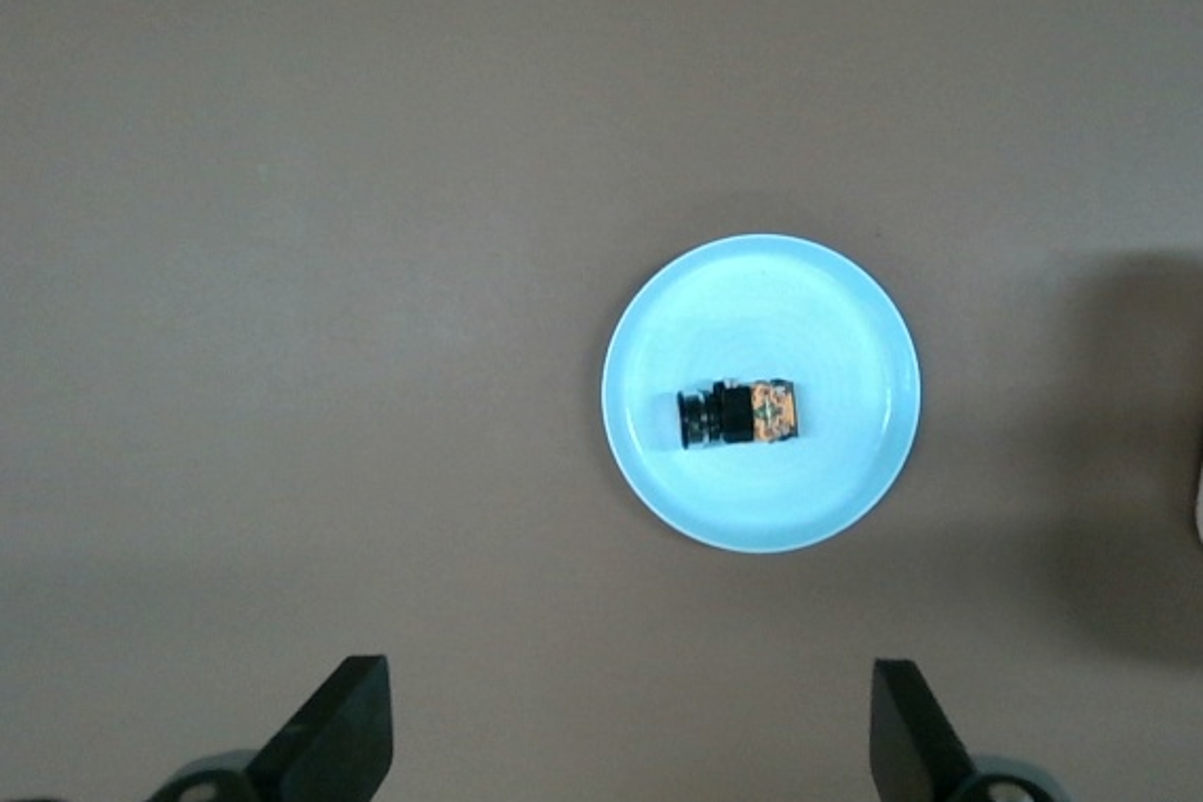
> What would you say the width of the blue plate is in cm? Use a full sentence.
Measured across, the blue plate comes to 18.7 centimeters.
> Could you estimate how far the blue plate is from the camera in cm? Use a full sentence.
The range from the camera to the blue plate is 48.9 centimeters.
